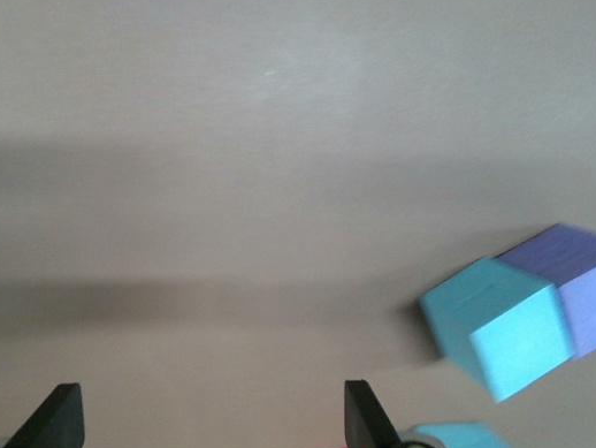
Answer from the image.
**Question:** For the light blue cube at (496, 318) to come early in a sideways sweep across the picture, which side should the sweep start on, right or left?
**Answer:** right

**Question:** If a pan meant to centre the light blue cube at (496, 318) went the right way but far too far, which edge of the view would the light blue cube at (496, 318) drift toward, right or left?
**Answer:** left

